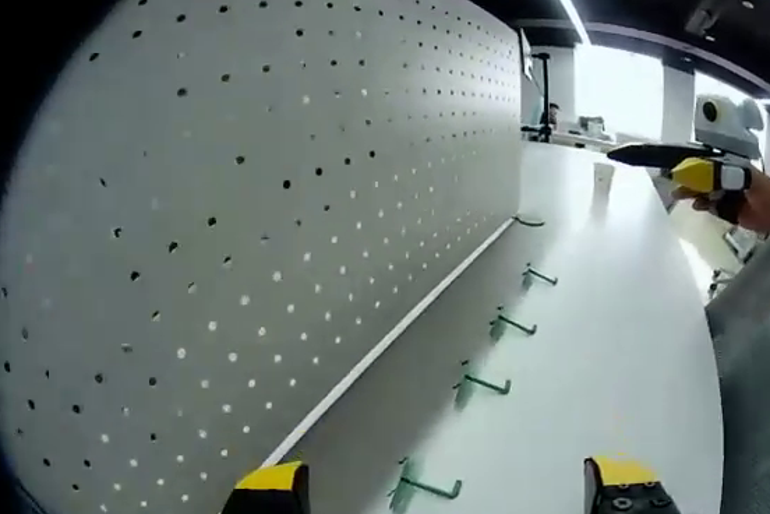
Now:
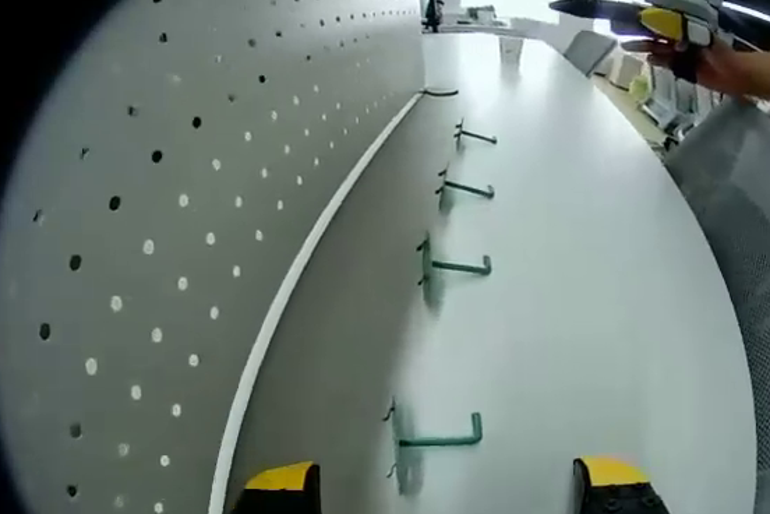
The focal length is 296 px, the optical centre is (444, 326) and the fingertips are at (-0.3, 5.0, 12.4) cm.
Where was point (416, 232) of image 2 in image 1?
[464, 353]
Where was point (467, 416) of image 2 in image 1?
[453, 481]
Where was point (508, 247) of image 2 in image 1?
[533, 373]
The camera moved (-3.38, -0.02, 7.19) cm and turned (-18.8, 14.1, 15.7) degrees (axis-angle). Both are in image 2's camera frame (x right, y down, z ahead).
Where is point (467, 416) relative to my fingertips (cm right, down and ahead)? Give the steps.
Same point in image 1: (453, 481)
Lens distortion: too large to triangulate
Depth by eye ≈ 13.9 cm
Right of the camera ≈ 1.2 cm
Down from the camera ≈ 4.4 cm
From the fingertips = (right, down, depth) − fingertips = (1.2, 4.4, 13.9) − (-0.3, 5.0, 12.4) = (1.5, -0.6, 1.5) cm
Would closing now pinch that exact spot? maybe
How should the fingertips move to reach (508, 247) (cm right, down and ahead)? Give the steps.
Same point in image 1: (533, 373)
Lens distortion: small
Corrected for the turn = (533, 373) rotated by (18.8, -14.1, -15.7) degrees = (454, 260)
Shift in x = 454 − 508 = -54 px
Pixels from centre = 454 − 444 = 10 px
Depth = (focal length × move right − pixels from centre × move ahead) / shift = (296 × (-3.38) − 10 × 7.19) / (-54) = (-1000.48 − 71.9) / (-54) = -1072.38 / (-54) = 19.9 cm
Right of the camera ≈ 4.5 cm
Down from the camera ≈ -5.5 cm
From the fingertips = (right, down, depth) − fingertips = (4.5, -5.5, 19.9) − (-0.3, 5.0, 12.4) = (4.8, -10.5, 7.5) cm
Would closing now pinch that exact spot? no
